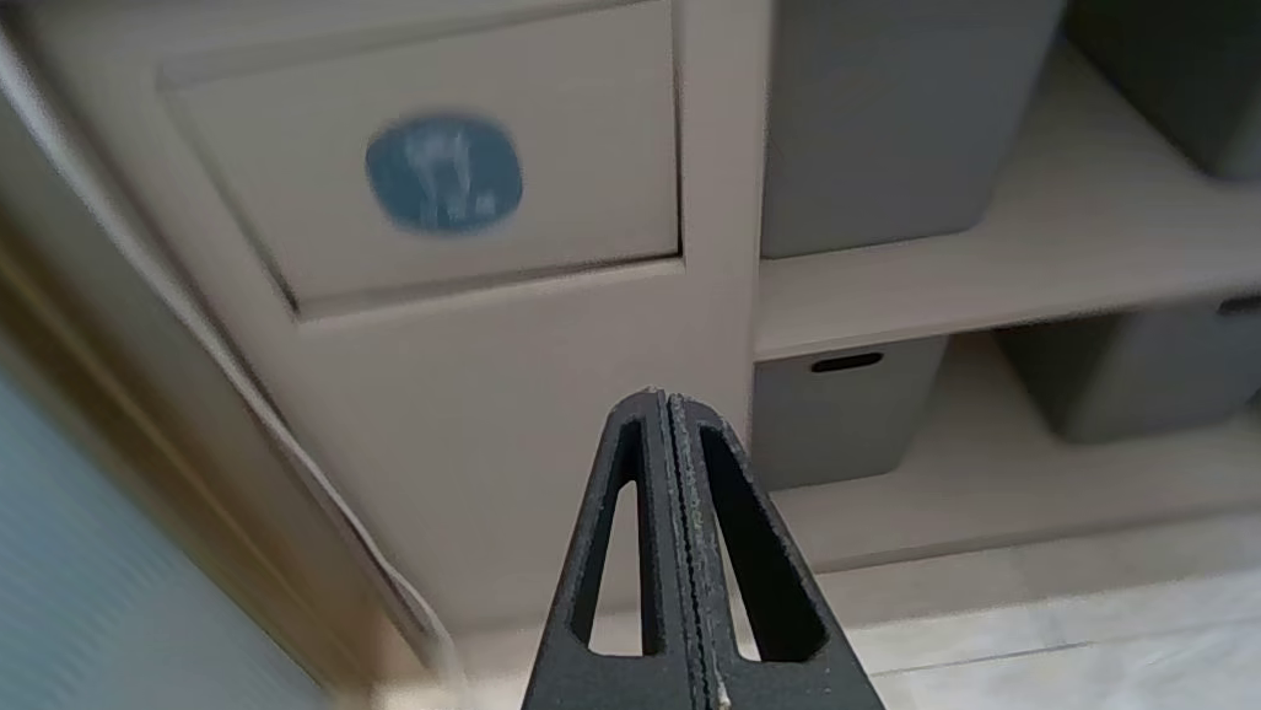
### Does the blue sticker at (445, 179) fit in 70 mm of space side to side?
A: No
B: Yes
A

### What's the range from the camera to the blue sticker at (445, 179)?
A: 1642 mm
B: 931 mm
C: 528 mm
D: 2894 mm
C

